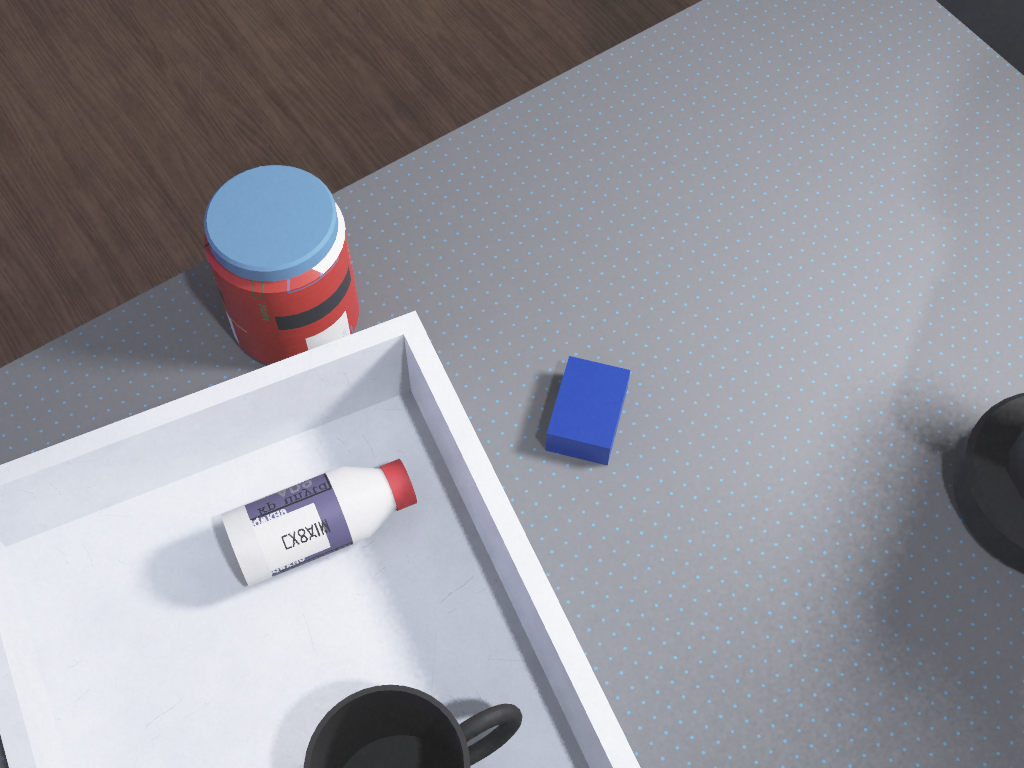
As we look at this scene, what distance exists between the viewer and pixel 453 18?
227.7 cm

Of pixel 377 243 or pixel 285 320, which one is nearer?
pixel 285 320

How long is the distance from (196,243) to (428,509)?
1.317 m

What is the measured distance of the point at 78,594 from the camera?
0.804m

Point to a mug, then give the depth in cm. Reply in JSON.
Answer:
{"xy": [405, 732], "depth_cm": 75.3}

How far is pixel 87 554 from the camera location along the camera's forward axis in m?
0.817

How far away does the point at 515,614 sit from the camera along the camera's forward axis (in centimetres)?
79.9

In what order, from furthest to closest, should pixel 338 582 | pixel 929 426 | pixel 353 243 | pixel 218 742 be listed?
pixel 353 243 > pixel 929 426 > pixel 338 582 > pixel 218 742

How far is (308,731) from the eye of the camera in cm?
76.4

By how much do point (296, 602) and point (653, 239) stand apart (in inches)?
14.24

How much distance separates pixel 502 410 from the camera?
0.872m

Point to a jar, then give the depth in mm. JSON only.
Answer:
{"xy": [281, 262], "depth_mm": 789}

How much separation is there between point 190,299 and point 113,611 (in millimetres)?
230

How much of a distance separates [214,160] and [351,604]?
1.460m

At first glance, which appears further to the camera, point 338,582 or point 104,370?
point 104,370

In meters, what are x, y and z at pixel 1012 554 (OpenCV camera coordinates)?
(0.307, 0.105, 0.804)

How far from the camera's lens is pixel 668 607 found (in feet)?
2.641

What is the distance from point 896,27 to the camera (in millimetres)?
1045

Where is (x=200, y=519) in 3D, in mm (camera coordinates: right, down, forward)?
(-197, 86, 829)
